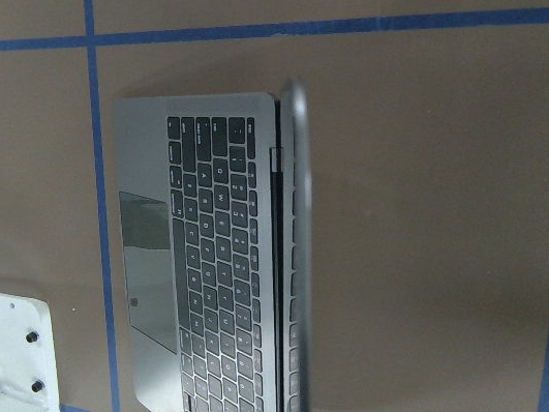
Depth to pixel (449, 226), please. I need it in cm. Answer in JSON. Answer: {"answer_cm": 35.6}
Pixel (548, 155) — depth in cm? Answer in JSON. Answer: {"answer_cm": 32.6}
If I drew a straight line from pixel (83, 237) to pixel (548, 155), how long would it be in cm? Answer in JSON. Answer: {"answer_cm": 41.7}
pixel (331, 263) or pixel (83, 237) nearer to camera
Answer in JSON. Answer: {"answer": "pixel (331, 263)"}
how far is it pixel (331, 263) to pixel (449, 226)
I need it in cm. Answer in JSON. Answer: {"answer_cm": 9.6}
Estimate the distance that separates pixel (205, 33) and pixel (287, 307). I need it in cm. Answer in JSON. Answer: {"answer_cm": 23.4}
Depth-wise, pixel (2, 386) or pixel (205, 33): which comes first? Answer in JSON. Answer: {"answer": "pixel (205, 33)"}
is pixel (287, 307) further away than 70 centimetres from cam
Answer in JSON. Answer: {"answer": false}
